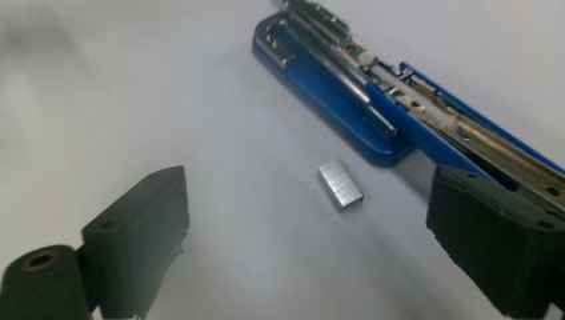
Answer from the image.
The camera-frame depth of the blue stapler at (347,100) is 16.1 cm.
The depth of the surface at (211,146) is 17.2 cm.
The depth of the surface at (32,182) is 17.5 cm.
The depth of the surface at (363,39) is 20.3 cm.
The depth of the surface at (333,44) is 16.0 cm.
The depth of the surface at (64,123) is 19.6 cm.
